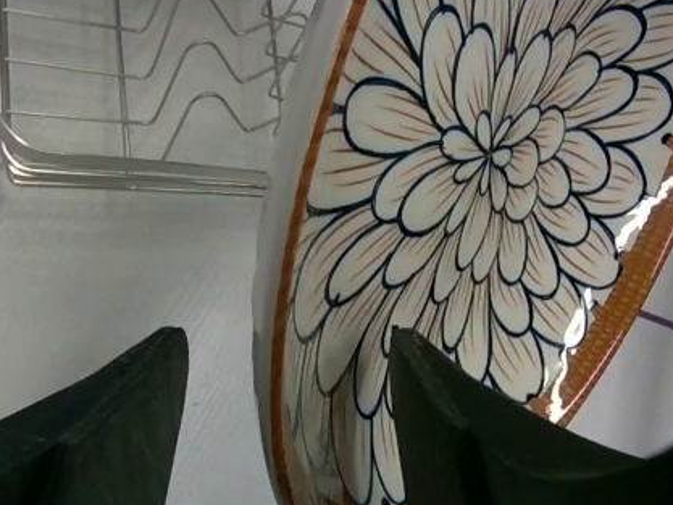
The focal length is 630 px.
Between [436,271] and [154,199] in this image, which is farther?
[154,199]

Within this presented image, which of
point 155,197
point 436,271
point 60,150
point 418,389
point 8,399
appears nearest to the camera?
point 418,389

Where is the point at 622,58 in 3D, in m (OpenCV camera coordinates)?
(0.084, -0.057, 0.190)

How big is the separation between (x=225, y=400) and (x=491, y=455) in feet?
1.079

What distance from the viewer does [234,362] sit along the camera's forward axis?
39.2 cm

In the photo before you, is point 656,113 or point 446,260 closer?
point 446,260

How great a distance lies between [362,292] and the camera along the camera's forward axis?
13.6 cm

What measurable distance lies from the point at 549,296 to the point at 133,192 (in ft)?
0.864

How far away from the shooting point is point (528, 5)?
0.499 ft

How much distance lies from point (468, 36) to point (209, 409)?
0.295m

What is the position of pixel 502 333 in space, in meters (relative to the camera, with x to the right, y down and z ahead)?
(0.050, 0.025, 0.193)

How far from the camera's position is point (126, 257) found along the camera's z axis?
1.203 feet

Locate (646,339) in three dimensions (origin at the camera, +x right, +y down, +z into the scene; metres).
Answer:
(0.320, 0.091, 0.659)

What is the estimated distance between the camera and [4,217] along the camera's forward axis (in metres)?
0.333

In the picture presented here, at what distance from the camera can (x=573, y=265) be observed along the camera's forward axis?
20.9cm

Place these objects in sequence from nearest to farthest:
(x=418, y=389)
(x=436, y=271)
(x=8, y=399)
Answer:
(x=418, y=389)
(x=436, y=271)
(x=8, y=399)

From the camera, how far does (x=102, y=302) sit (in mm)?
353

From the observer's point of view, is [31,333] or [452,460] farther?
[31,333]

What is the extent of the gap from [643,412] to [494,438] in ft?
2.067

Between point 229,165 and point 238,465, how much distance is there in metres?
0.193

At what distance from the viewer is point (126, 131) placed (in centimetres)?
38.2

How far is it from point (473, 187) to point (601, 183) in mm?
71

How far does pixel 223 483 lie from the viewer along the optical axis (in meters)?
0.370
